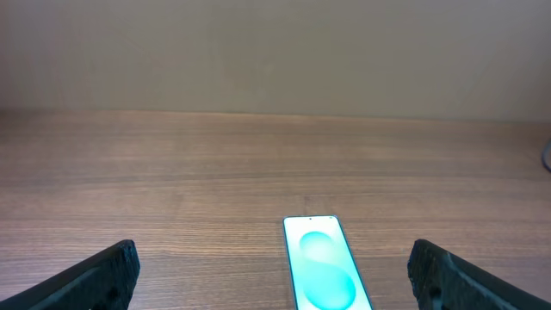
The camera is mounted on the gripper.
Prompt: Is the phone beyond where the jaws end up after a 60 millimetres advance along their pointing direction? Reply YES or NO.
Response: YES

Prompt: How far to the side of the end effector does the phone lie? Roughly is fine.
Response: right 51 millimetres

